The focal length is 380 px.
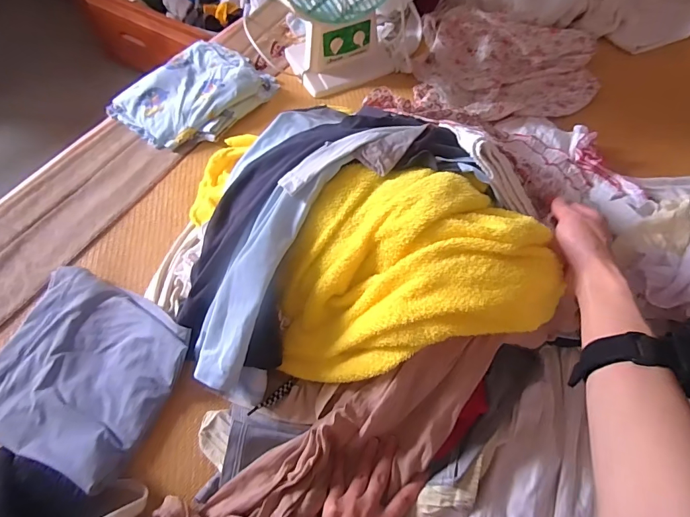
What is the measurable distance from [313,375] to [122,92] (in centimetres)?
63.3

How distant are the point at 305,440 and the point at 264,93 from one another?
2.003 feet

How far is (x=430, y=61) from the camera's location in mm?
792

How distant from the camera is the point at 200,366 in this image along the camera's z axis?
0.45 m

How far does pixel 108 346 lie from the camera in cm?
50.3

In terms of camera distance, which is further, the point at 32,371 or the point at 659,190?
the point at 659,190

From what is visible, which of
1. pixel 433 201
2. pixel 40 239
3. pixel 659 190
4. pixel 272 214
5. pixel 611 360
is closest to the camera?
pixel 611 360

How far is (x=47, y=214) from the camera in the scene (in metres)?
0.60

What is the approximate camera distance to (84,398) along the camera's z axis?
471 millimetres

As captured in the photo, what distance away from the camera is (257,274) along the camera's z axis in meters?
0.41

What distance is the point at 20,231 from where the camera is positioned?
0.59 m

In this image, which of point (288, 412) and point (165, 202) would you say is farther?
point (165, 202)

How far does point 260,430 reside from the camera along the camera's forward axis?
1.477 ft

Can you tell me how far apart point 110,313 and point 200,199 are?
0.21 metres

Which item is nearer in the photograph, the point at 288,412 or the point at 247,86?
the point at 288,412

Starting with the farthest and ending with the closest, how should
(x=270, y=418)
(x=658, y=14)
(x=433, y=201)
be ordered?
(x=658, y=14) → (x=270, y=418) → (x=433, y=201)

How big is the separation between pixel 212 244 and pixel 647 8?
1079mm

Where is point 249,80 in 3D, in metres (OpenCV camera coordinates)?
(-0.179, -0.333, 0.714)

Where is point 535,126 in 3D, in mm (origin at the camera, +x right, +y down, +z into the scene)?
(337, -234, 678)

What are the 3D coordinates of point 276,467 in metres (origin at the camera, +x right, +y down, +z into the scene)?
(-0.077, 0.234, 0.434)

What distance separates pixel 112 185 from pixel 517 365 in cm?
66.8

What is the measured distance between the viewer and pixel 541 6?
732mm

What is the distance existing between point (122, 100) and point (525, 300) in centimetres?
74.0
